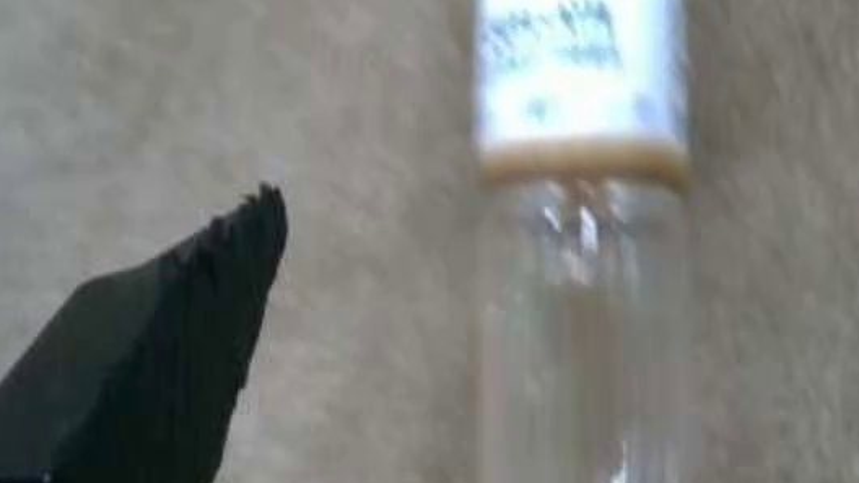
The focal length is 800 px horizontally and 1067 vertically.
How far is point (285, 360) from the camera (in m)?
0.26
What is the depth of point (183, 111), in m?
0.26
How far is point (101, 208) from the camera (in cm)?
26.3
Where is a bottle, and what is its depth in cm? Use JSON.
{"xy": [579, 13], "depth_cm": 20.9}
